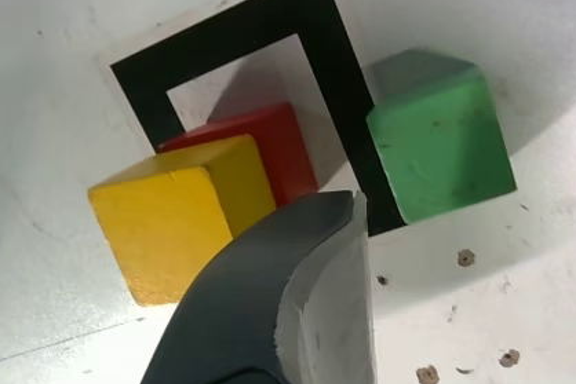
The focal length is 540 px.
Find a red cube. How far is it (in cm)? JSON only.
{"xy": [273, 127], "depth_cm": 19.2}
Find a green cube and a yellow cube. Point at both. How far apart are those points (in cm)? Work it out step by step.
Green cube: pixel (433, 123), depth ≈ 17.3 cm
Yellow cube: pixel (168, 212), depth ≈ 15.3 cm
Difference across the image ≈ 8.4 cm
Depth difference = 17.3 - 15.3 = 2.0 cm
Total distance = √(difference across the image² + depth difference²) = √(8.4² + 2.0²) = 8.6 cm
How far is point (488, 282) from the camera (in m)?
0.236
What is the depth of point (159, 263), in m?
0.160
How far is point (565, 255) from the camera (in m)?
0.226
